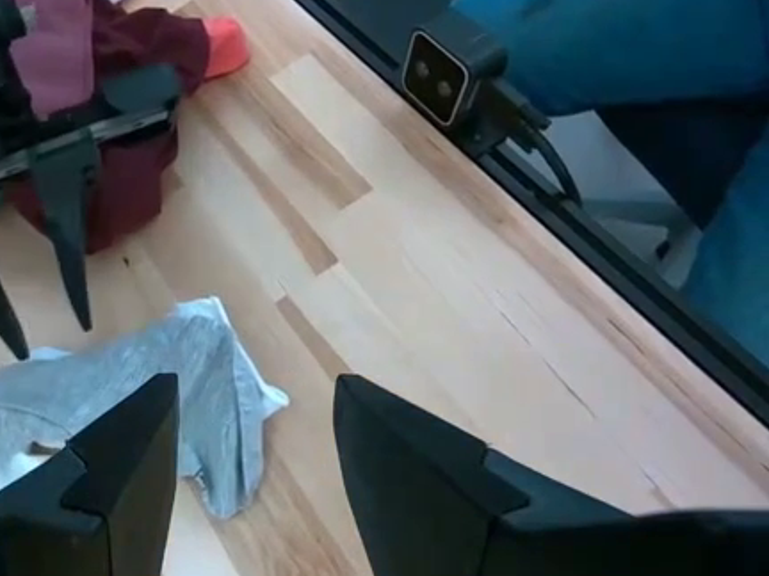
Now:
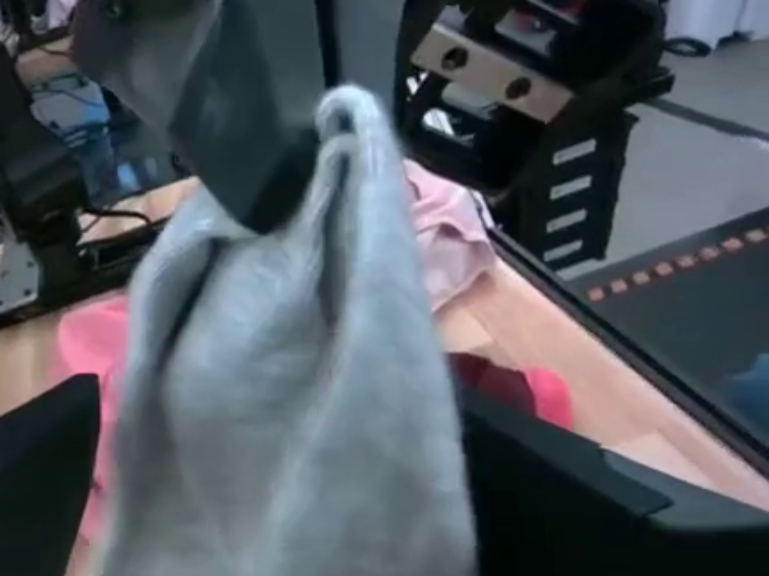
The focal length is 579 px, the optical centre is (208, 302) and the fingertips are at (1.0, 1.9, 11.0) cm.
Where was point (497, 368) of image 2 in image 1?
[174, 17]
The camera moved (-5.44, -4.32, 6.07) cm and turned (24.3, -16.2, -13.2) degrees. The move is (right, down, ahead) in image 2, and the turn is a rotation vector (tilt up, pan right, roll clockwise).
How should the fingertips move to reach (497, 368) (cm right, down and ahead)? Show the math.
In image 1: (174, 17)
Lens distortion: small
With the camera's turn undone = (174, 17) rotated by (-24.3, 16.2, 13.2) degrees = (371, 296)
Disparity in x = 371 - 497 = -126 px
Pixels from centre = 371 - 208 = 163 px
Depth = (focal length * move right - pixels from centre * move ahead) / disparity = (579 * (-5.44) - 163 * 6.07) / (-126) = (-3149.76 - 989.41) / (-126) = -4139.17 / (-126) = 32.9 cm
Right of the camera ≈ 16.6 cm
Down from the camera ≈ 3.8 cm
From the fingertips = (right, down, depth) - fingertips = (16.6, 3.8, 32.9) - (1.0, 1.9, 11.0) = (15.6, 1.9, 21.9) cm
Between the fingers? no
